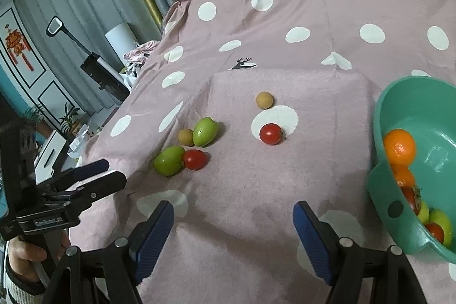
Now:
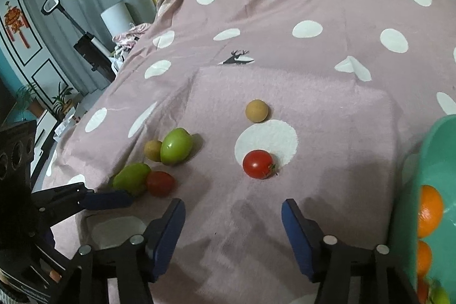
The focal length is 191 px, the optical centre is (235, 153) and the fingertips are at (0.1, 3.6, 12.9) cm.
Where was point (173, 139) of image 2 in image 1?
[203, 125]
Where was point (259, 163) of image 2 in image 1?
[272, 132]
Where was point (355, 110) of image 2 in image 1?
[338, 90]
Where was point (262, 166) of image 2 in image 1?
[274, 134]
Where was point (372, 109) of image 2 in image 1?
[350, 87]
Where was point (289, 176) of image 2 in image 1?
[294, 141]
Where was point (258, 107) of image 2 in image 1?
[265, 96]
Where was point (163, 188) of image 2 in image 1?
[198, 162]
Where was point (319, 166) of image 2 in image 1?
[315, 131]
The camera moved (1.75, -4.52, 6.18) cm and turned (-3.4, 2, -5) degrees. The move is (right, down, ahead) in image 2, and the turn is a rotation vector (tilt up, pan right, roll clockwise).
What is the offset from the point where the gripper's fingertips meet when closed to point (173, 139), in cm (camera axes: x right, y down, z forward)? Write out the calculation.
In image 1: (203, 125)
Lens distortion: small
Corrected for the turn = (203, 125) rotated by (3.4, -2, 5) degrees = (199, 110)
Parallax in y = 110 - 139 = -29 px
Pixels from centre = 110 - 153 = -43 px
Depth = (focal length * move down - pixels from centre * move ahead) / parallax = (191 * (-4.52) - (-43) * 6.18) / (-29) = (-863.32 - (-265.74)) / (-29) = -597.58 / (-29) = 20.6 cm
Right of the camera ~ -7.0 cm
Down from the camera ~ -1.6 cm
From the fingertips = (right, down, depth) - fingertips = (-7.0, -1.6, 20.6) - (0.1, 3.6, 12.9) = (-7.1, -5.2, 7.7) cm
Between the fingers? no
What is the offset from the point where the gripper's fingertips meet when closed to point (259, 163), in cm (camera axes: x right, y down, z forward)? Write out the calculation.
In image 1: (272, 132)
Lens distortion: small
Corrected for the turn = (272, 132) rotated by (3.4, -2, 5) degrees = (268, 124)
Parallax in y = 124 - 163 = -39 px
Pixels from centre = 124 - 153 = -29 px
Depth = (focal length * move down - pixels from centre * move ahead) / parallax = (191 * (-4.52) - (-29) * 6.18) / (-39) = (-863.32 - (-179.22)) / (-39) = -684.1 / (-39) = 17.5 cm
Right of the camera = (x - centre x) * depth / focal length = (259 - 235) * 17.5 / 191 = 2.2 cm
Down from the camera = (y - centre y) * depth / focal length = (163 - 153) * 17.5 / 191 = 0.9 cm
From the fingertips = (right, down, depth) - fingertips = (2.2, 0.9, 17.5) - (0.1, 3.6, 12.9) = (2.1, -2.7, 4.6) cm
Between the fingers? no
